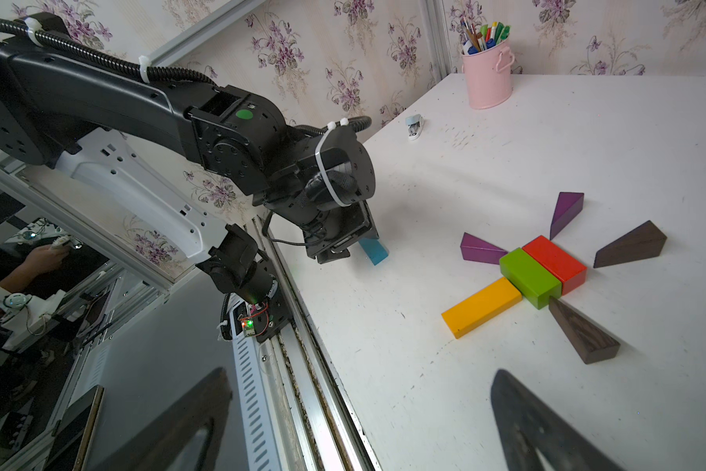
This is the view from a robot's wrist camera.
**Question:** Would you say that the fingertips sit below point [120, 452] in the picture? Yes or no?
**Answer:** No.

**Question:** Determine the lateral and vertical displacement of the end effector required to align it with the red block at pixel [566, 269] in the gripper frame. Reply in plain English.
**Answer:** To center the red block at pixel [566, 269] on the tool axis, the gripper moves 0.234 meters to the right and 0.075 meters down.

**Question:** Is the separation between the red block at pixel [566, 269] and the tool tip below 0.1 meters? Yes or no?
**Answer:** no

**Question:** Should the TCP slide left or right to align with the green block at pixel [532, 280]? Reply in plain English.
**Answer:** Right.

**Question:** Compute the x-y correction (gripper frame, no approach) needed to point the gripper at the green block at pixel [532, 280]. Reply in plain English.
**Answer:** Go 0.202 meters to the right and 0.090 meters down.

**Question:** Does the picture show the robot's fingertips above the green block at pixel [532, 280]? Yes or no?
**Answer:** No.

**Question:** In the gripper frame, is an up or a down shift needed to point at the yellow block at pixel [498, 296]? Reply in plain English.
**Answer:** Go down.

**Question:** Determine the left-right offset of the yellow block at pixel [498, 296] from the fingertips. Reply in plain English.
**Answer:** From here, 0.173 meters to the right.

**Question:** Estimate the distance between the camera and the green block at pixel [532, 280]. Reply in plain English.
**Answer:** I'd estimate 0.301 meters.

